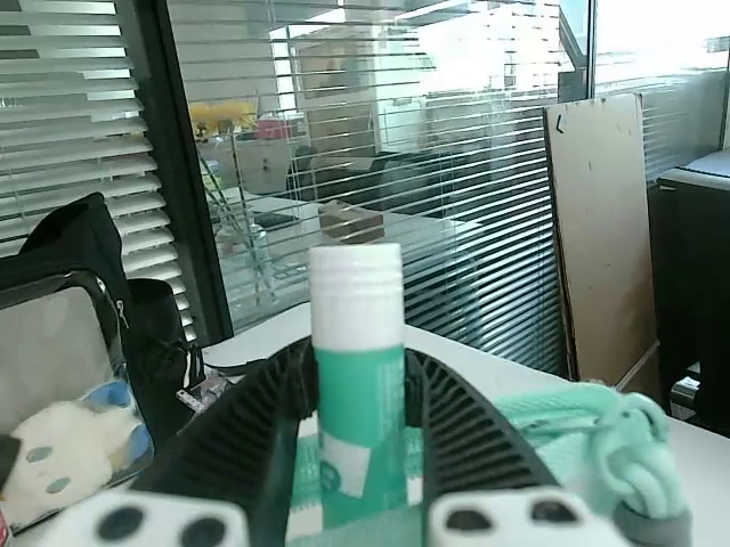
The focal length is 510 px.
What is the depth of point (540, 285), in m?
1.131
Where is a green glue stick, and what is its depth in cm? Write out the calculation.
Location: (356, 279)
Edge pixels: (354, 245), (366, 517)
Apparent span = √((366 − 354)² + (517 − 245)²) = 272 px
Physical span ≈ 6.5 cm
Depth = focal length × physical span ÷ apparent span = 510 × 6.5 ÷ 272 = 12.2 cm
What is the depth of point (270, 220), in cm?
72.7
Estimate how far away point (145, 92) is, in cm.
58.4
